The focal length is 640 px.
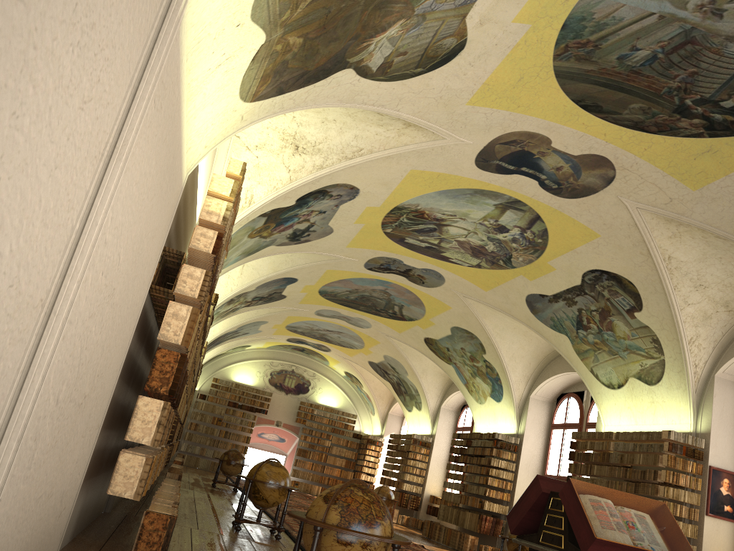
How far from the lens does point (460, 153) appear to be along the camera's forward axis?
11.5 meters

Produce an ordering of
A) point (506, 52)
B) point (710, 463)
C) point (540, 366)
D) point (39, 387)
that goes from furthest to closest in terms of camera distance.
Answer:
point (540, 366) → point (710, 463) → point (506, 52) → point (39, 387)

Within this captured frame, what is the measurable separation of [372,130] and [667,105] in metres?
4.55

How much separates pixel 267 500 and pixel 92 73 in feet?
34.6

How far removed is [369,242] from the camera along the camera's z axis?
16.8 meters

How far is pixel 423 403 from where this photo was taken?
2898cm

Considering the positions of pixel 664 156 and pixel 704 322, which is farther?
pixel 704 322

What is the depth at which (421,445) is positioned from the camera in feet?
91.4

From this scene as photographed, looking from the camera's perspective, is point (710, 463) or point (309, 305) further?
point (309, 305)

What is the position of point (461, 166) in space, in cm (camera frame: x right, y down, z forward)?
(179, -230, 1204)

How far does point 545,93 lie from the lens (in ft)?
31.0

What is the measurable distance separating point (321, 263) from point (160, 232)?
1231 centimetres

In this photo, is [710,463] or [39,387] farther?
[710,463]

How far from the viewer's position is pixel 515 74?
902 cm

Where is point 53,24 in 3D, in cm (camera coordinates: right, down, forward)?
(-120, -101, 243)

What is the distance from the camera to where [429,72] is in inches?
344

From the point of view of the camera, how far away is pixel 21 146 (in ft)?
8.15

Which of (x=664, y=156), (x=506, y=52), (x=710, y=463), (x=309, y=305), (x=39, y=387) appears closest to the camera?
(x=39, y=387)

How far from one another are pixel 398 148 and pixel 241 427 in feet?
87.7

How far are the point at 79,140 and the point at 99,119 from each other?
0.29m

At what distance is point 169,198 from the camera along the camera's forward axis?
632 cm

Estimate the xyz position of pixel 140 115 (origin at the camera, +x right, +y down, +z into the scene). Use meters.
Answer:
(-1.41, -1.07, 3.94)

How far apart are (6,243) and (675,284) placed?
42.3 feet
